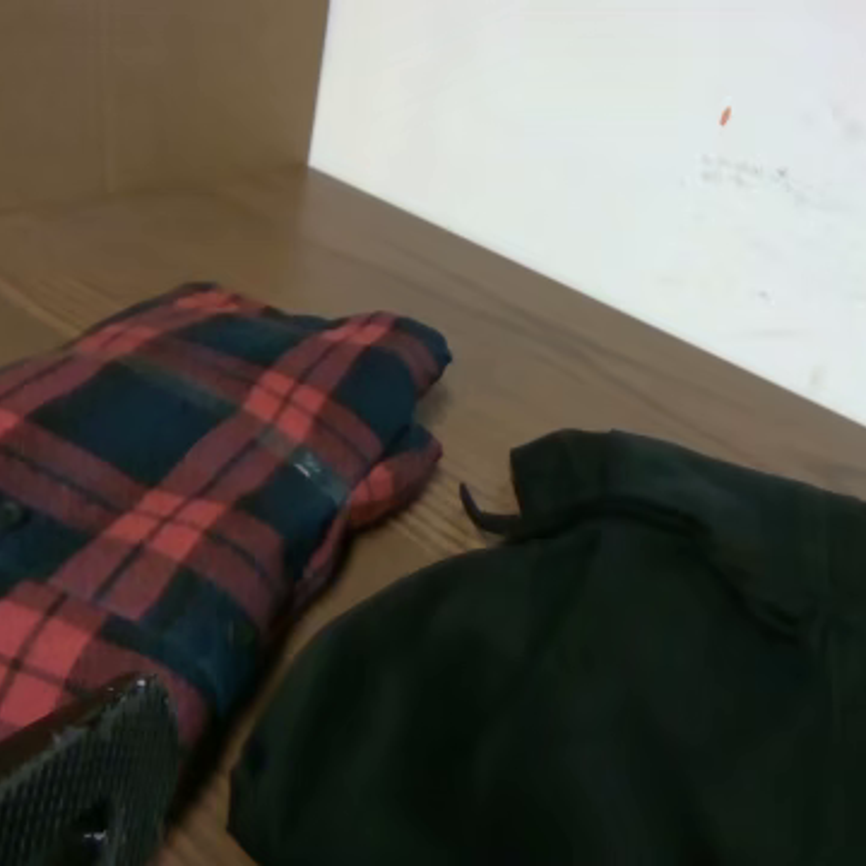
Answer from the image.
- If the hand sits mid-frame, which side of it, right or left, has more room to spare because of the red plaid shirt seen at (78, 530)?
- right
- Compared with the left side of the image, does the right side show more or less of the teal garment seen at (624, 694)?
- more
